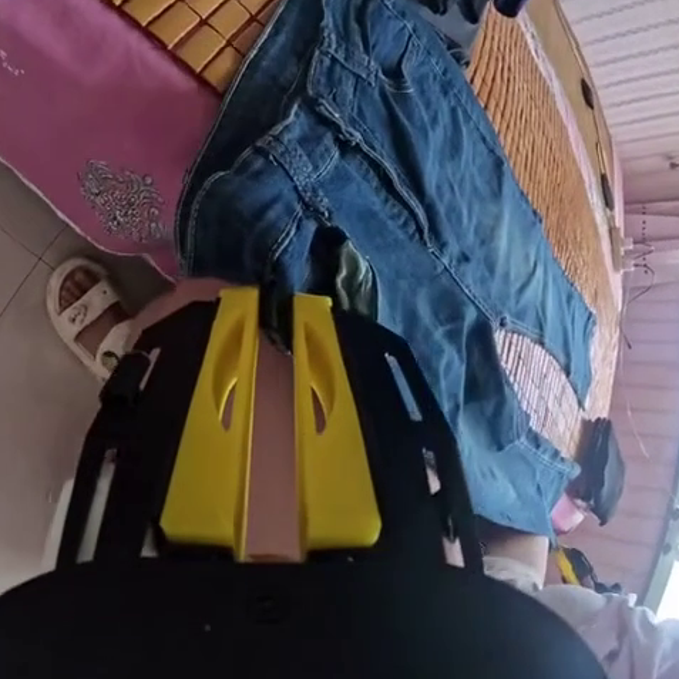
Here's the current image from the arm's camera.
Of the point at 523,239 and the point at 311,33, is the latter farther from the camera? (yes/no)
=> No
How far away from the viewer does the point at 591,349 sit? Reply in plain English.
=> Its depth is about 121.2 cm.
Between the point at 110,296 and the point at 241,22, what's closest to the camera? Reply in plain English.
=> The point at 241,22 is closest.
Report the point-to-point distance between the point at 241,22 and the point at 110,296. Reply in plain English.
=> Best guess: 56.2 cm.
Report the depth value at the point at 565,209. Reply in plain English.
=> Depth: 96.6 cm.
